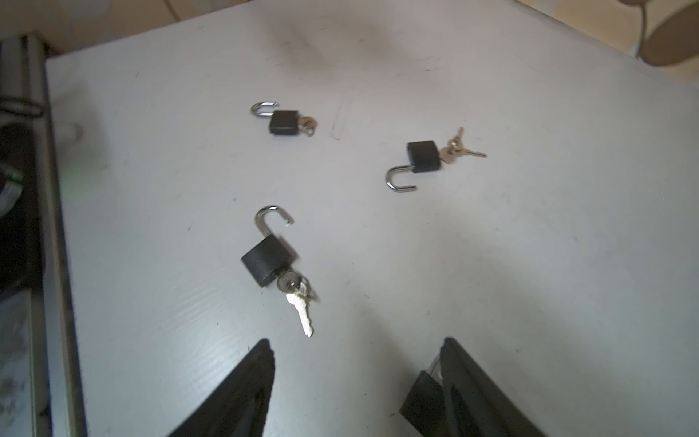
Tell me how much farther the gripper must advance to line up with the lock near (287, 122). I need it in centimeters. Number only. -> 22.3
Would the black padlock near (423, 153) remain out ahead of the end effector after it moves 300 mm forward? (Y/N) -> N
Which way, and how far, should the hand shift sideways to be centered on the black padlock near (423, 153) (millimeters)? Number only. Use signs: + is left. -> -69
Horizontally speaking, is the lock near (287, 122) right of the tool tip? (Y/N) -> N
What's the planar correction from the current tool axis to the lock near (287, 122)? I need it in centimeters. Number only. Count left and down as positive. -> 7.5, -4.9
